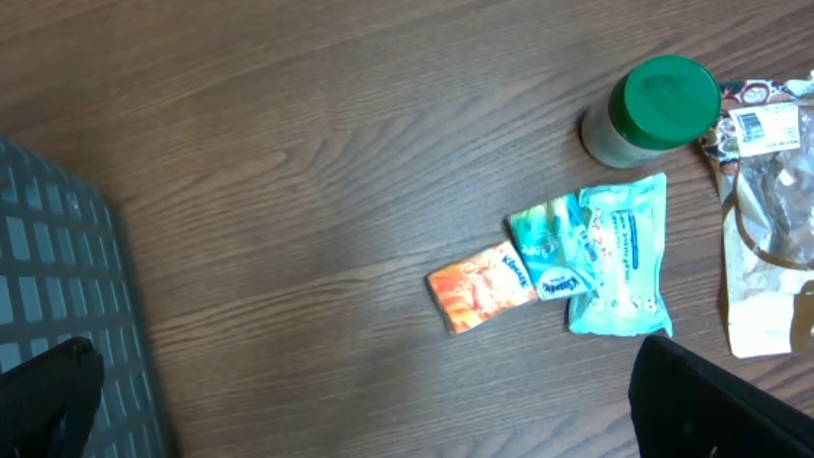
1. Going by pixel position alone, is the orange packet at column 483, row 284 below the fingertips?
No.
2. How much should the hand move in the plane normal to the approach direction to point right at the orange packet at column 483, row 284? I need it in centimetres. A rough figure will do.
Right by 11 centimetres, down by 15 centimetres.
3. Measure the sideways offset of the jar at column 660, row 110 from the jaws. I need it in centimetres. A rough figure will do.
Right by 22 centimetres.
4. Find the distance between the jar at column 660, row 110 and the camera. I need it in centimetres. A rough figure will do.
33 centimetres.
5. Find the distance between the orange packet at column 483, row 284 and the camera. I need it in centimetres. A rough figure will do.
37 centimetres.
